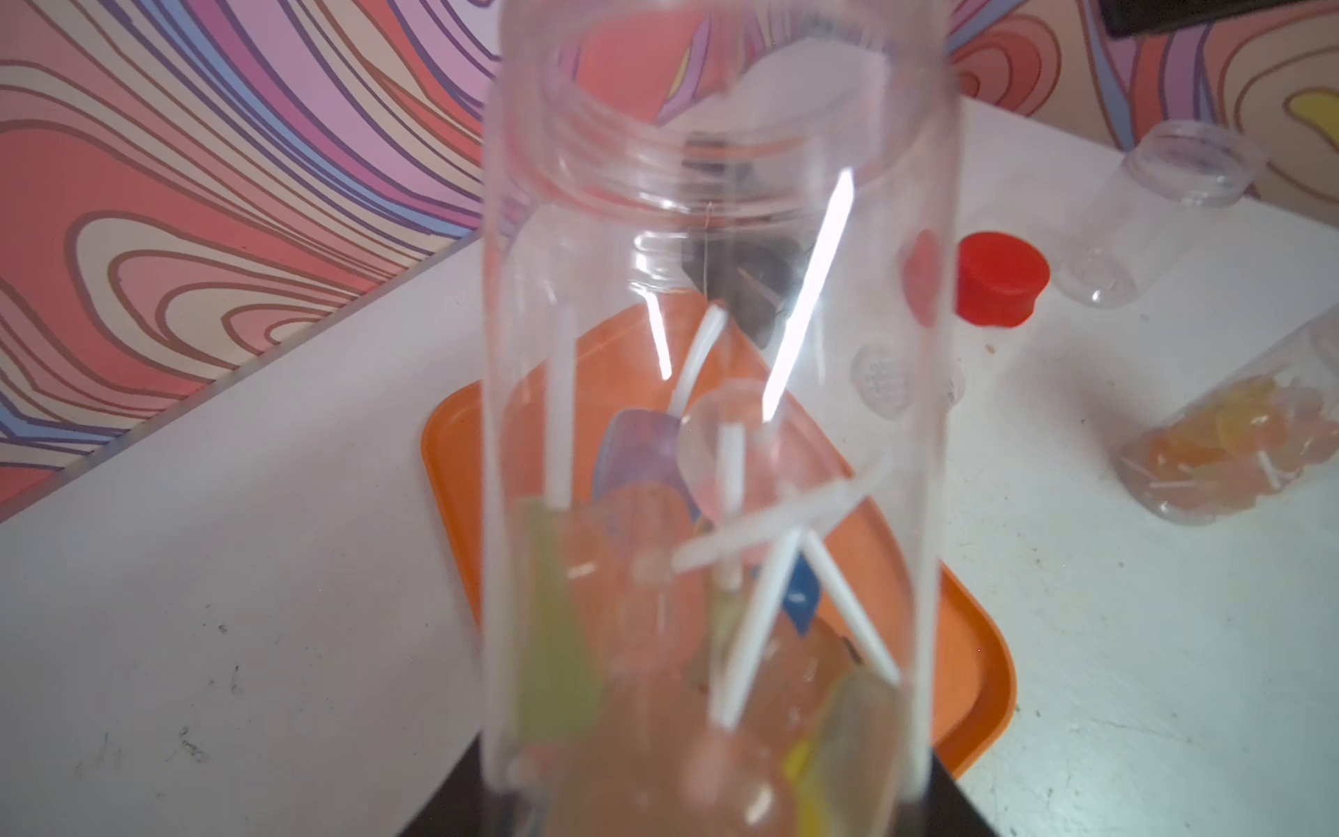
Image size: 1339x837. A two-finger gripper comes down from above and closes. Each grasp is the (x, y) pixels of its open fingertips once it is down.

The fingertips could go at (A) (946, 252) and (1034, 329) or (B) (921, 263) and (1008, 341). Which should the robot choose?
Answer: A

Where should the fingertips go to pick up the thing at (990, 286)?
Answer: [[934, 262], [1048, 316]]

